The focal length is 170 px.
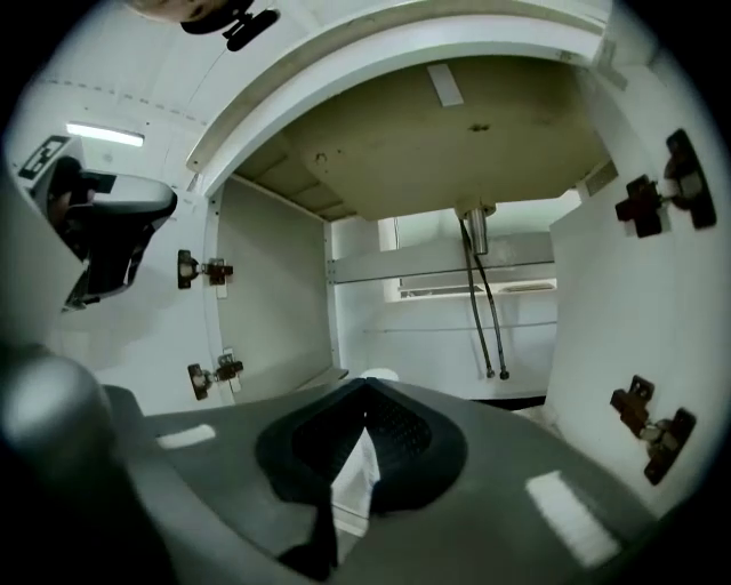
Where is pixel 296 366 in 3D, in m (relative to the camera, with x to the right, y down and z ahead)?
(-0.191, 0.201, 0.432)

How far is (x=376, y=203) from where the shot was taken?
1.102ft

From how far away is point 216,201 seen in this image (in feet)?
0.821

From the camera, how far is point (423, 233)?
66.2 cm

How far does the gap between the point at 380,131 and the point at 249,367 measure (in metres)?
0.463

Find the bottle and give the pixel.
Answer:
[354,481]

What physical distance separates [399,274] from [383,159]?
344 mm

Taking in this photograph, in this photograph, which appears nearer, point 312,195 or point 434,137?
point 434,137

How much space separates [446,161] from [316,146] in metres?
0.185

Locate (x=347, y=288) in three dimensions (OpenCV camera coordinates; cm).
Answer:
(-6.9, -1.5, 63.5)

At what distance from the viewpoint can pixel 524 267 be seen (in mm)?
366

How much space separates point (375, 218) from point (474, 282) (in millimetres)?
345

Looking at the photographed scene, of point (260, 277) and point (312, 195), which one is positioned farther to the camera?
point (312, 195)

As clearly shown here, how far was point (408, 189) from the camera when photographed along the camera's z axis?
28.1 cm

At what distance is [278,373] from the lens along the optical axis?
37.2cm

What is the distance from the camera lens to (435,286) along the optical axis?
0.626 m

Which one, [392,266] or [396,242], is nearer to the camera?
[392,266]

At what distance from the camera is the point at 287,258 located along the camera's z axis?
435mm
